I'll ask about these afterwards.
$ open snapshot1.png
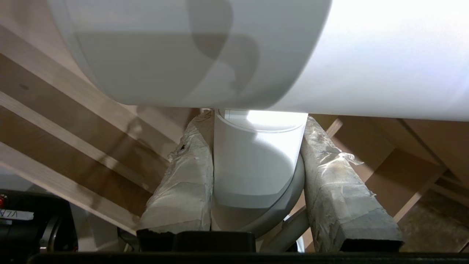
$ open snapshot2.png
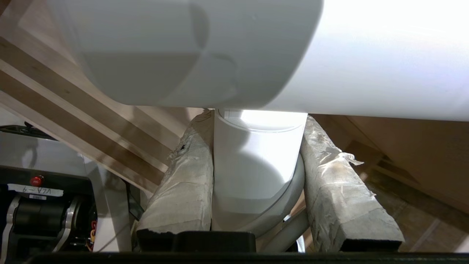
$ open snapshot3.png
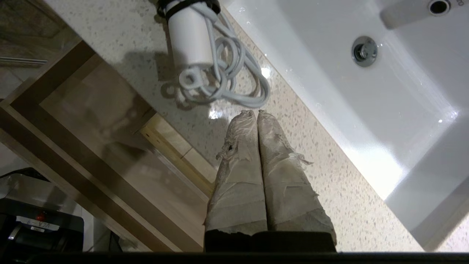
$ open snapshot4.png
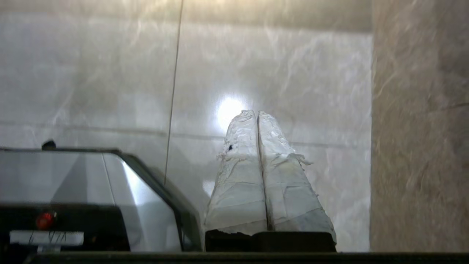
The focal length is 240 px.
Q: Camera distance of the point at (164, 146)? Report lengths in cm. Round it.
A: roughly 62 cm
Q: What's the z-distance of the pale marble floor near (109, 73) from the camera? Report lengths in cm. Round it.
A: roughly 64 cm
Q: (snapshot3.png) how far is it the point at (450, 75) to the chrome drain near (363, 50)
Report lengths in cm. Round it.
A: roughly 19 cm
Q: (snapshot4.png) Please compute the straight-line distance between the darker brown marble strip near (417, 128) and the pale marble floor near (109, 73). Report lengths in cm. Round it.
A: roughly 75 cm
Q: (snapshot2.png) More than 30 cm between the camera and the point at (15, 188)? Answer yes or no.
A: yes
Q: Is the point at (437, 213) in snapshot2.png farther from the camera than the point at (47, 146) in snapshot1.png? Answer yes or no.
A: yes
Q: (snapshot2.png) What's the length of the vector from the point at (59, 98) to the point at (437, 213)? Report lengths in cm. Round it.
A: roughly 79 cm
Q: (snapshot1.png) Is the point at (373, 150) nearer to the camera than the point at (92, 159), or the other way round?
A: the point at (92, 159)
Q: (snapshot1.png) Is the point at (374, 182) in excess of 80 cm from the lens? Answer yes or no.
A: no
